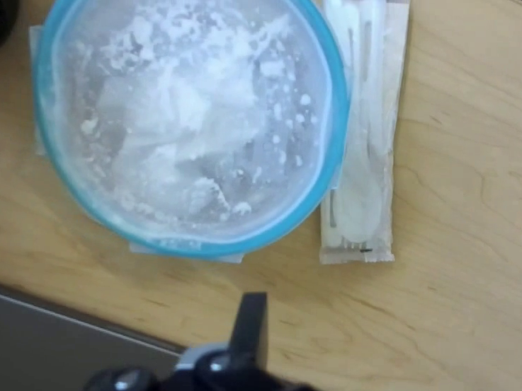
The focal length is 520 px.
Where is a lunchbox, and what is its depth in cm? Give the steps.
Location: (192, 124)
Edge pixels: (37, 129), (346, 129)
Size in pixels = 346 − 37 = 309 px
True size ≈ 16.1 cm
Distance = focal length × true size ÷ size in pixels = 520 × 16.1 ÷ 309 = 27.1 cm
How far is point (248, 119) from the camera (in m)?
0.277
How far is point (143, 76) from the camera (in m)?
0.267
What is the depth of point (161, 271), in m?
0.385
